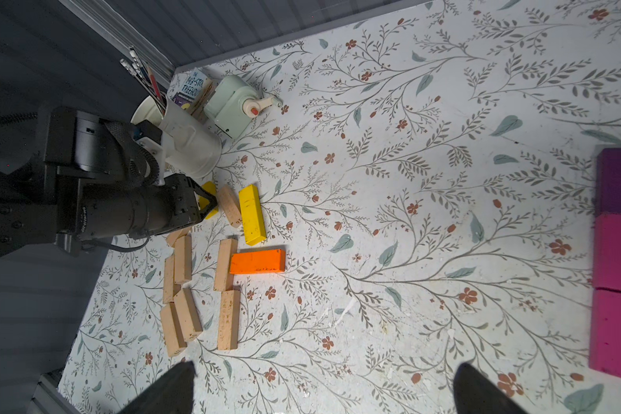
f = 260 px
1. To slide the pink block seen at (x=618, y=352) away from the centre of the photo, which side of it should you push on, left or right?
Left.
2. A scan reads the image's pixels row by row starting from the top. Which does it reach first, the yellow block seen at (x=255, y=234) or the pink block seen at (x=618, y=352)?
The yellow block.
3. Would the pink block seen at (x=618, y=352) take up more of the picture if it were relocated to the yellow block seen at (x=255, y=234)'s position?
No.
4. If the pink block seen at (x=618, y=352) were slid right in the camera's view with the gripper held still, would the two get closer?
No.
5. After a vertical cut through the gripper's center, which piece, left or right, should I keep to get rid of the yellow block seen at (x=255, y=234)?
Right.
